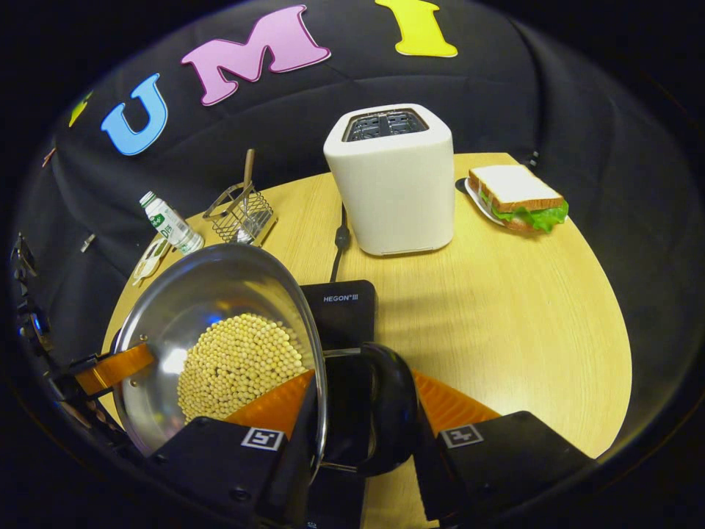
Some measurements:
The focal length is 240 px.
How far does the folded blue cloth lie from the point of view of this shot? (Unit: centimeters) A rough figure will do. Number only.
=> Not found.
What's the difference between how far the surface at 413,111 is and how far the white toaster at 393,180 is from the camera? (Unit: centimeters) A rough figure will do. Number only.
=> 4
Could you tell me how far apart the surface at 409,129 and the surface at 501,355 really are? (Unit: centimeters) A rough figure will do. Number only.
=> 31
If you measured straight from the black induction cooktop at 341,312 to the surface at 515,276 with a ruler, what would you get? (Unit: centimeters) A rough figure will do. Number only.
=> 20
